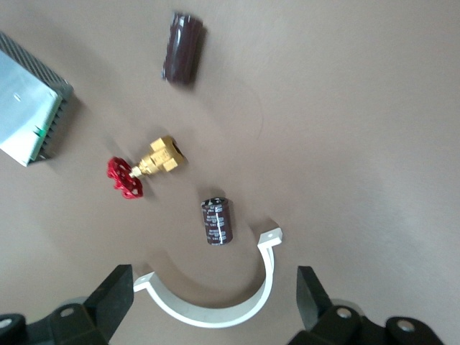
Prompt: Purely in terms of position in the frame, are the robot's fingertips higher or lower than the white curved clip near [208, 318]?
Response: Higher

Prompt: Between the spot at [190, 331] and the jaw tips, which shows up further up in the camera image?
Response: The jaw tips

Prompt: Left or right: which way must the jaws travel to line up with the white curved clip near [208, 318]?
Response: left

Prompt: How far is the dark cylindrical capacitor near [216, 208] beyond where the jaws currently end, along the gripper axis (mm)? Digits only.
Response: 133

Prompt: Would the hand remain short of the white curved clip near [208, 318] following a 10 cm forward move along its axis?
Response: Yes

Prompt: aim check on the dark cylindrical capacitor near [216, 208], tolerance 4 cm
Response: Yes

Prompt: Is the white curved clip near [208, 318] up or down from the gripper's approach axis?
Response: down

